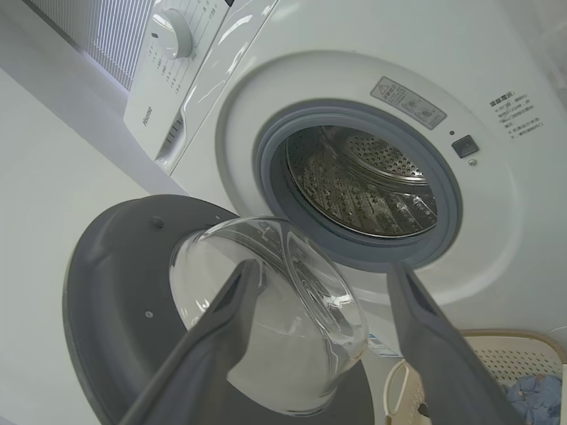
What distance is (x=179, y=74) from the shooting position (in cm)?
48.7

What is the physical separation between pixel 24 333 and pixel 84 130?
1.090 meters

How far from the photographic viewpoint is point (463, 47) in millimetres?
276

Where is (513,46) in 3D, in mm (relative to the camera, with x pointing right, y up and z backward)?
(187, 137, -256)

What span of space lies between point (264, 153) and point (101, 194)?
154.8 cm

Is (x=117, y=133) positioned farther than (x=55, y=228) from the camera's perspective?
Yes

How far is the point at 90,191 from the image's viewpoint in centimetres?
175.6

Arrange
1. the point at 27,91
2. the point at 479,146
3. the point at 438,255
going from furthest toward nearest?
the point at 27,91 > the point at 438,255 > the point at 479,146

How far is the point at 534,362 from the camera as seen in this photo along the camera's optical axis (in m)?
0.475

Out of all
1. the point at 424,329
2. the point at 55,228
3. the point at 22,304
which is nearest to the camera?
the point at 424,329

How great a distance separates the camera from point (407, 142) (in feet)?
1.247

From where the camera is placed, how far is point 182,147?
23.50 inches

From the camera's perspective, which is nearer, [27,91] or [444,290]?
[444,290]

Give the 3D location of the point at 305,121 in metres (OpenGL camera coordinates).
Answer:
(0.029, 0.117, -0.433)

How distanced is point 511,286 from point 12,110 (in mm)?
2138

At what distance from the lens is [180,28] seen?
42.3cm

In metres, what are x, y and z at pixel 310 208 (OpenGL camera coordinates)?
(0.055, 0.007, -0.666)

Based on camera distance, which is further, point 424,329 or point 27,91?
point 27,91

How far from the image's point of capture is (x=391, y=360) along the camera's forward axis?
795mm

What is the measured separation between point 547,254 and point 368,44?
1.060 feet

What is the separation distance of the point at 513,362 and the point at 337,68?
0.563 m

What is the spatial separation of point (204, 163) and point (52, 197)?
1421 mm

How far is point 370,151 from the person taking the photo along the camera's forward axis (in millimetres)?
858
